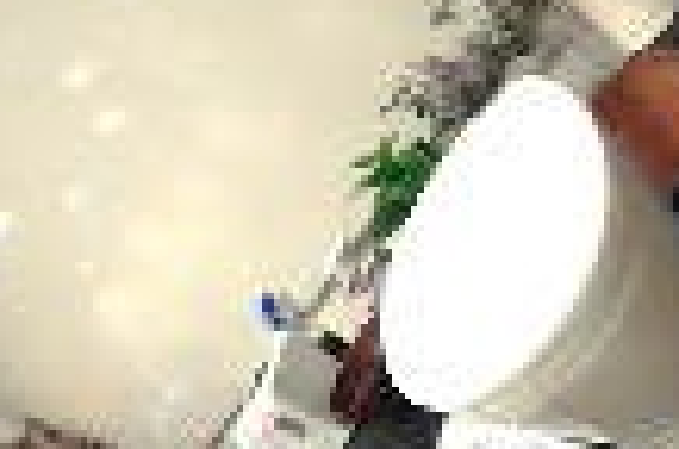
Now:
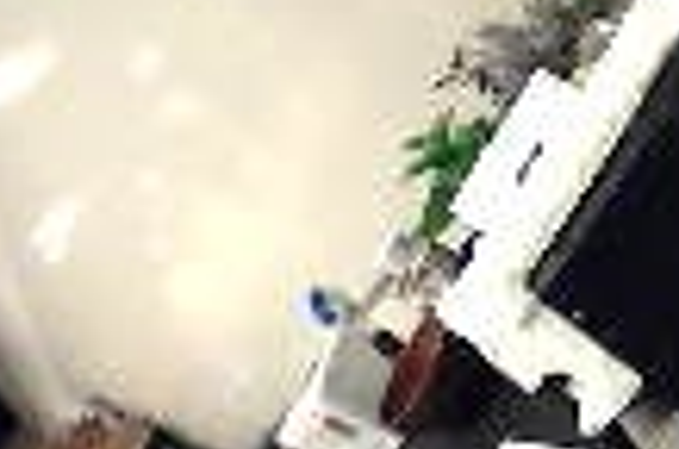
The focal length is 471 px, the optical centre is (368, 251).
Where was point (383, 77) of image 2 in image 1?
[322, 100]
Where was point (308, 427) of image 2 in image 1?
[261, 427]
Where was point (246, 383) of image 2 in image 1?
[181, 398]
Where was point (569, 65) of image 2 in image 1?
[494, 94]
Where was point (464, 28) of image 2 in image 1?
[406, 61]
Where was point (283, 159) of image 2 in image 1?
[227, 173]
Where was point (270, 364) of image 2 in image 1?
[206, 378]
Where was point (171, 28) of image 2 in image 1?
[122, 46]
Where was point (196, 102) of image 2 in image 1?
[143, 118]
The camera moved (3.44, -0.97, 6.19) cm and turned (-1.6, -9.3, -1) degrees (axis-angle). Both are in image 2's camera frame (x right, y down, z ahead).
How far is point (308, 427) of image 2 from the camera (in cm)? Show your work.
Same point in image 1: (261, 427)
Lens distortion: too large to triangulate
Depth ≈ 77.5 cm
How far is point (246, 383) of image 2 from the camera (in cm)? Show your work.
Same point in image 1: (181, 398)
Lens distortion: too large to triangulate
Depth ≈ 154.9 cm
